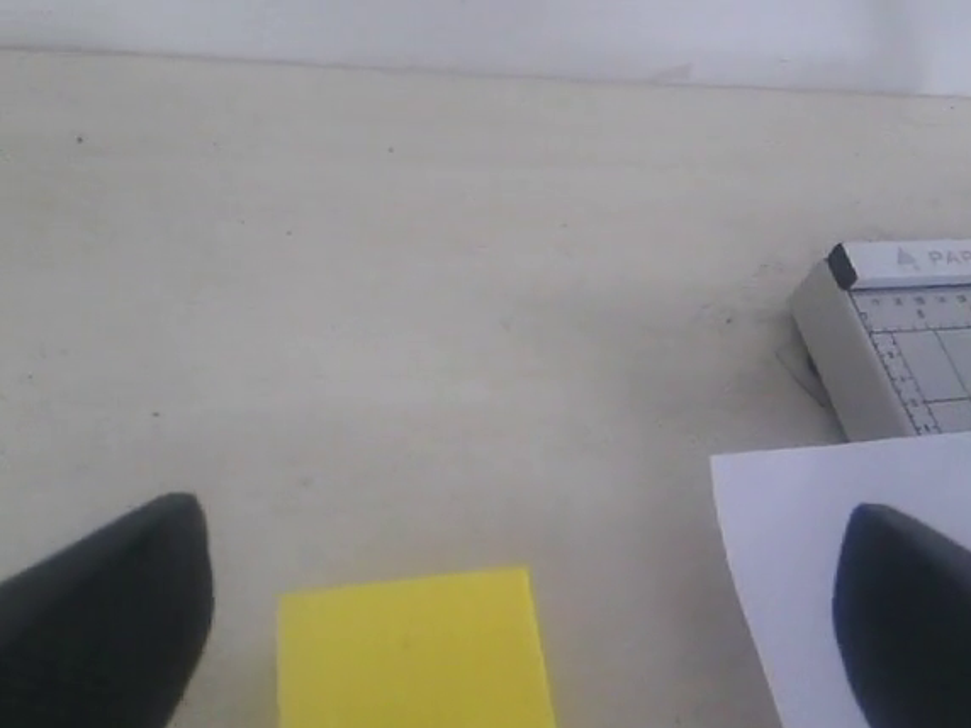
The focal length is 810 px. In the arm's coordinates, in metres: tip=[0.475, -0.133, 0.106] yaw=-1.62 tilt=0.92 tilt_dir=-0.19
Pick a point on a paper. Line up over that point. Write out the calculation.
Paper: pixel (416, 700)
Where the gripper would land: (450, 676)
Gap right in the image ≈ -0.008 m
Gap up in the image ≈ -0.005 m
Image right, in the arm's axes = (cos(yaw), sin(yaw)) = (cos(-1.62), sin(-1.62)) = (-0.049, -0.999)
Image up, in the arm's axes = (-sin(yaw), cos(yaw)) = (0.999, -0.049)
Move = gap right × image right + gap up × image up = -0.008 × (-0.049, -0.999) + (-0.005) × (0.999, -0.049) = (-0.005, 0.008) m
Target = tip + move = (0.475, -0.133) + (-0.005, 0.008) = (0.470, -0.125) m
Distance to move = √((-0.005)² + 0.008²) = 0.009 m
Lined up to begin with (within 0.02 m)? 0.009 < 0.02, so yes
